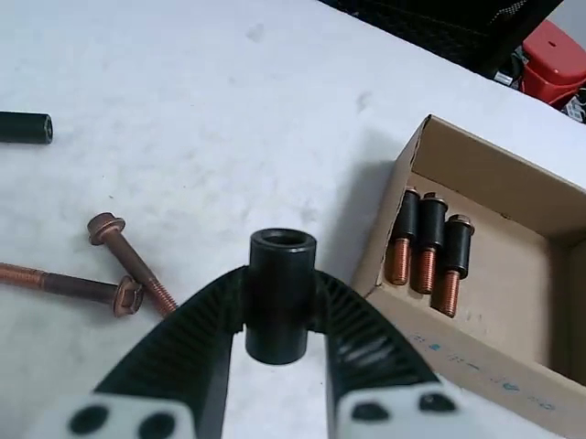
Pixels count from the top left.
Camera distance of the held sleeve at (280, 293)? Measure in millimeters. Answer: 119 mm, roughly.
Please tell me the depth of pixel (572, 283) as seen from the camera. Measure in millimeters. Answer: About 294 mm from the camera.
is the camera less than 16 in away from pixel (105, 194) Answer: Yes.
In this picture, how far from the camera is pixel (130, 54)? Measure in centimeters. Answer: The camera is 31.4 cm from pixel (130, 54).
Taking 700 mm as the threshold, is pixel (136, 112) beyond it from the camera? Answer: No.
